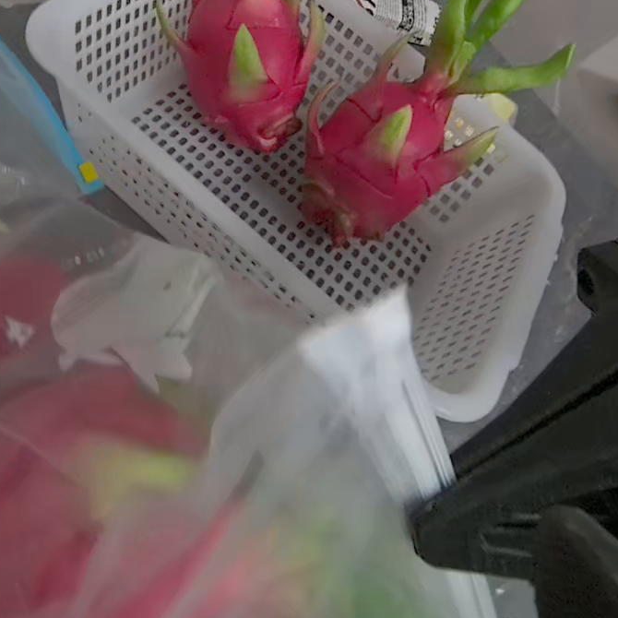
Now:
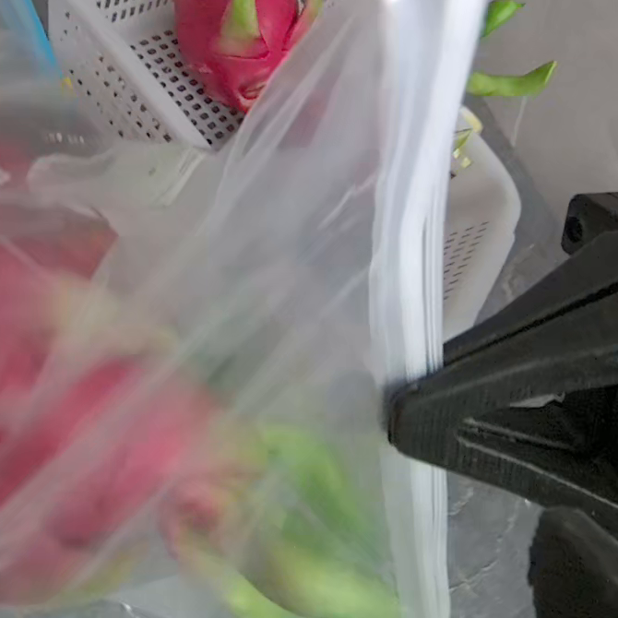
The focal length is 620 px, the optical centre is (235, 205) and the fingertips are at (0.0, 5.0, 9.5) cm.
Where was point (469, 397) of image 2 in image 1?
[484, 510]
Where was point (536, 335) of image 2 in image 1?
[542, 439]
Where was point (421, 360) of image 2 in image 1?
[432, 480]
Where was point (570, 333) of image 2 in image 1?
[575, 437]
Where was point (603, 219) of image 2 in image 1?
[610, 280]
